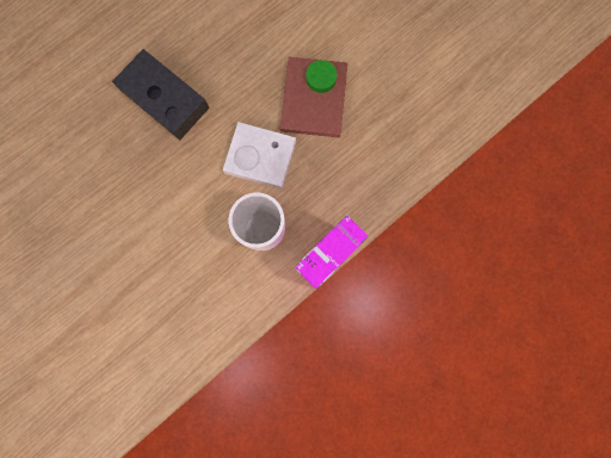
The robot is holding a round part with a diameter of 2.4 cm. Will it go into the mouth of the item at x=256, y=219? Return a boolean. True
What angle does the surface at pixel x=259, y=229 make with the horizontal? 0°
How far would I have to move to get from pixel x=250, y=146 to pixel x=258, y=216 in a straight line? 8.5 cm
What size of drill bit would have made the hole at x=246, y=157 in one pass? 3.1 cm
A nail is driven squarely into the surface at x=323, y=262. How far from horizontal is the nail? 90°
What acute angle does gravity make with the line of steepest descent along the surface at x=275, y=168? 90°
